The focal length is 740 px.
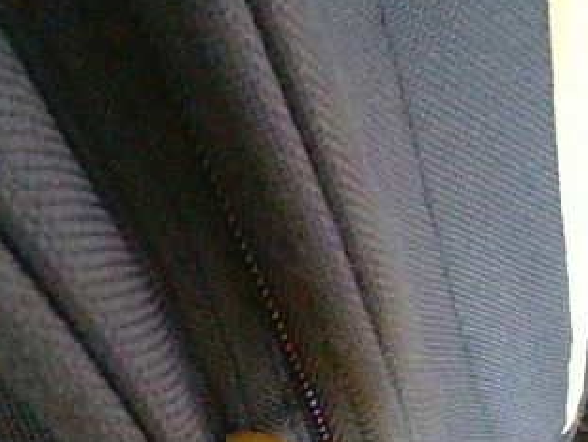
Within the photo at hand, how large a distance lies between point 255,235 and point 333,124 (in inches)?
0.53

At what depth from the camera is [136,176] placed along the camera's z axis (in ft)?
0.23

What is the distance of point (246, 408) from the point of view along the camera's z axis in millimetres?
85

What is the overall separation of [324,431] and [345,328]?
0.057 ft

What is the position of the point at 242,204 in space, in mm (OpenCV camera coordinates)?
(-5, -2, 74)

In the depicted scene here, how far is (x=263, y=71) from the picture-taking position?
0.218 ft

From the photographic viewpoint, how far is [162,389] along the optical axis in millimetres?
64

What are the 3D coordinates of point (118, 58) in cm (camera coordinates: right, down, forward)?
(-1.6, -1.5, 6.7)

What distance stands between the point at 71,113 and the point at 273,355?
3.6 cm

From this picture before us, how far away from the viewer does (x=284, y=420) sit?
0.291 feet

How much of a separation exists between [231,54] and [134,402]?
0.101 feet

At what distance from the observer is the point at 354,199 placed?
7.8 cm

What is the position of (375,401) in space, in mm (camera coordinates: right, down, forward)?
(9, 21, 89)

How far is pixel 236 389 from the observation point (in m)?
0.08

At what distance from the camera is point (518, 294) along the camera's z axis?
12.4 cm

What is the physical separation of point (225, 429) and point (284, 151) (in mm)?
35

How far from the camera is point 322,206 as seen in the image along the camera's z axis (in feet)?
0.25
